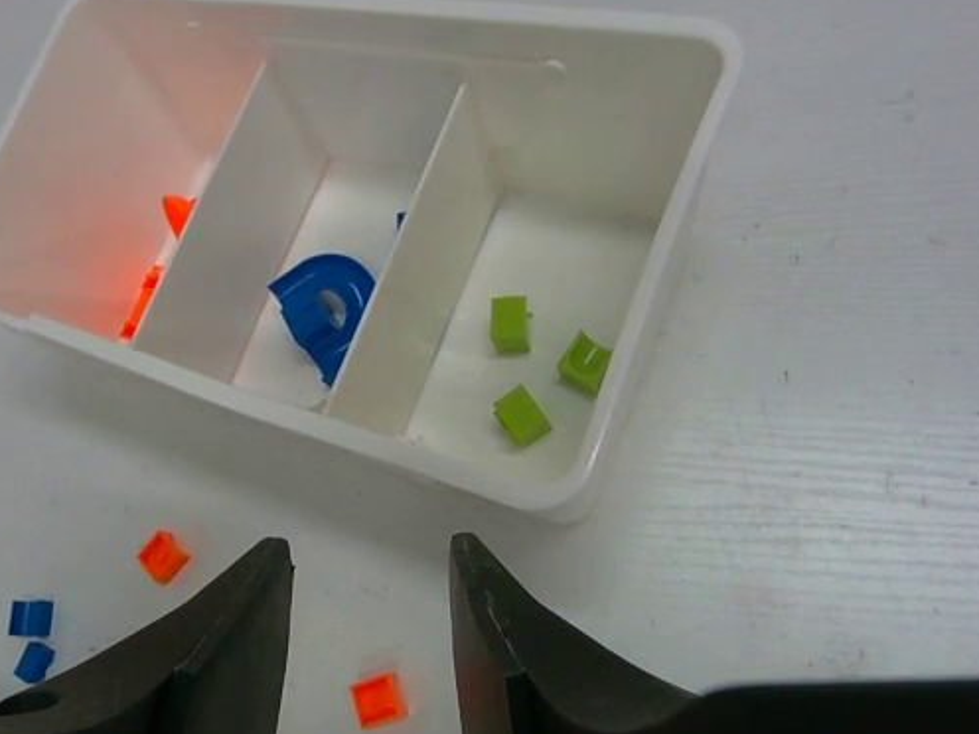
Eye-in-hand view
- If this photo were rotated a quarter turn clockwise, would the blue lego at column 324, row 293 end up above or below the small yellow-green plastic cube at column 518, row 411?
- Above.
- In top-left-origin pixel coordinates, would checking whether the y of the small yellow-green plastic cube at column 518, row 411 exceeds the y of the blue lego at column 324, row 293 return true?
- Yes.
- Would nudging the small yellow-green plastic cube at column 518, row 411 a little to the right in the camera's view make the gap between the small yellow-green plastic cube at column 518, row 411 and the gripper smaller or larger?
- Larger.
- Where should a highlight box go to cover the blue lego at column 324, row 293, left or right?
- Left.
